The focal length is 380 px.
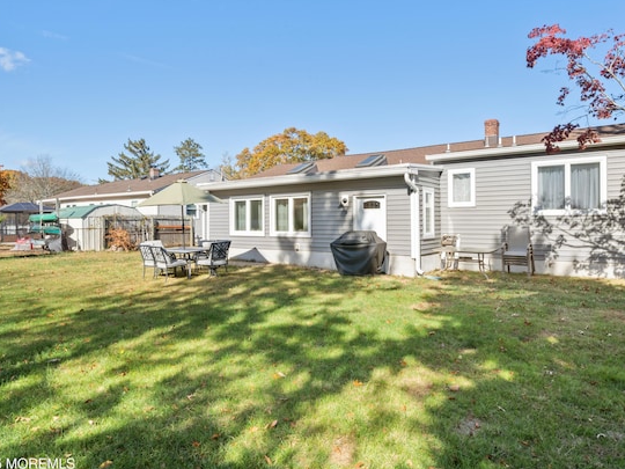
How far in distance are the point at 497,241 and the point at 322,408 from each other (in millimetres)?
9341

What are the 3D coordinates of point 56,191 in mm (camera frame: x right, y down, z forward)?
(-28073, -4697, 42842)

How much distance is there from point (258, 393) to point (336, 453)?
104 cm

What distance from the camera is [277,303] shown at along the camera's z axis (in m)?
6.57

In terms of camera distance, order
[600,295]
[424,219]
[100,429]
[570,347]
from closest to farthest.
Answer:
[100,429] → [570,347] → [600,295] → [424,219]

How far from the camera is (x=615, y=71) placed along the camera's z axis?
6511 mm

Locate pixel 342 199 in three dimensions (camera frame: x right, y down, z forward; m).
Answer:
(0.88, -1.02, 11.07)

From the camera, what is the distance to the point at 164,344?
452 cm

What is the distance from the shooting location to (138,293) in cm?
775

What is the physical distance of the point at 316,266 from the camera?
38.4 ft

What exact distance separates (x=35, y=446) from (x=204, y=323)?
2.93 metres

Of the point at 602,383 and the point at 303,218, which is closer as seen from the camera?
the point at 602,383

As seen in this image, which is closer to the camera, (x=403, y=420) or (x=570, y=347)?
(x=403, y=420)

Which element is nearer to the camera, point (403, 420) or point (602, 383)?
point (403, 420)

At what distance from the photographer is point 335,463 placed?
2.26 meters

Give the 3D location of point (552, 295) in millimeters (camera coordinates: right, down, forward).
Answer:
(4598, 1172, 6988)

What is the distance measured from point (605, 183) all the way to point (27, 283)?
46.5 ft

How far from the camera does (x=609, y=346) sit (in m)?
4.14

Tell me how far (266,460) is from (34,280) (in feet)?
31.9

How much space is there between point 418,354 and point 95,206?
23.0 metres

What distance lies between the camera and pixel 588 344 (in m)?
4.24

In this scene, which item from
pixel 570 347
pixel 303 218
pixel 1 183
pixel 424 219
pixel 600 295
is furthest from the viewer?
pixel 1 183

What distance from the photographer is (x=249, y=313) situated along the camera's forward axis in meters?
5.93
